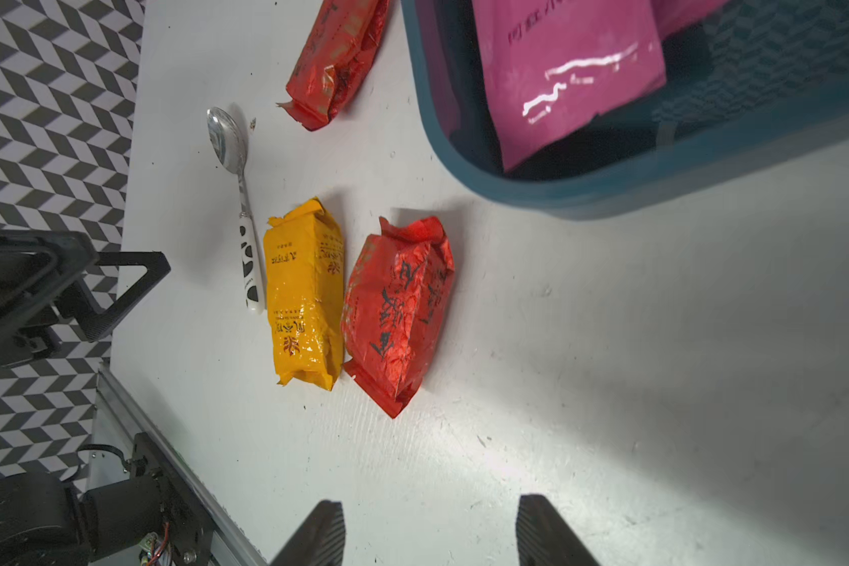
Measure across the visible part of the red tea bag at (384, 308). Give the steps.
Actual size ~ 5.4 cm
Edges: (344, 298), (441, 324)
Size in pixels = sqrt((441 - 344)**2 + (324 - 298)**2) = 100 px
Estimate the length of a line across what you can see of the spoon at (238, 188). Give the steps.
Actual size ~ 17.6 cm
Edges: (221, 109), (265, 309)
Size in pixels = sqrt((265 - 221)**2 + (309 - 109)**2) = 205 px
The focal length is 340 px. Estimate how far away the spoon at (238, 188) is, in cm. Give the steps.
Depth = focal length * actual size / size in pixels = 340 * 17.6 / 205 = 29.2 cm
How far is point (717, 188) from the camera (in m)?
0.12
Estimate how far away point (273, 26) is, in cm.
28.8
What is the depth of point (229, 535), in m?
0.31
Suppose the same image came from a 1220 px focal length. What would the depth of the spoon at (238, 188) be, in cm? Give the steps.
Depth = focal length * actual size / size in pixels = 1220 * 17.6 / 205 = 104.7 cm
